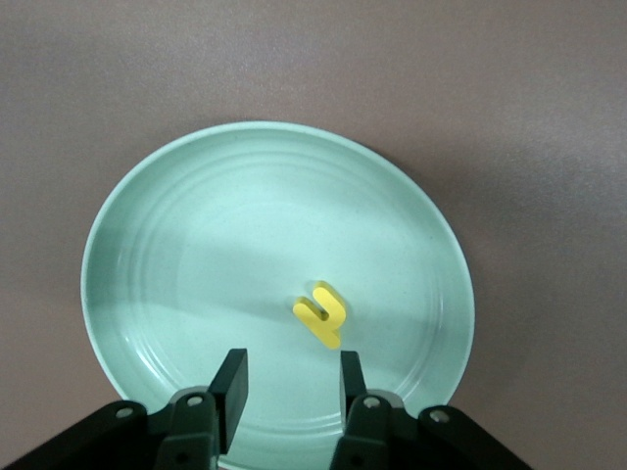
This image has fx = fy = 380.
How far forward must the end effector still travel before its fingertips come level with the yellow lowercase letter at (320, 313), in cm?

4.6 cm

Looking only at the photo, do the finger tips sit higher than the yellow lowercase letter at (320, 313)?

no

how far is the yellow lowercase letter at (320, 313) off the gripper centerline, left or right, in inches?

right: 0.5 in

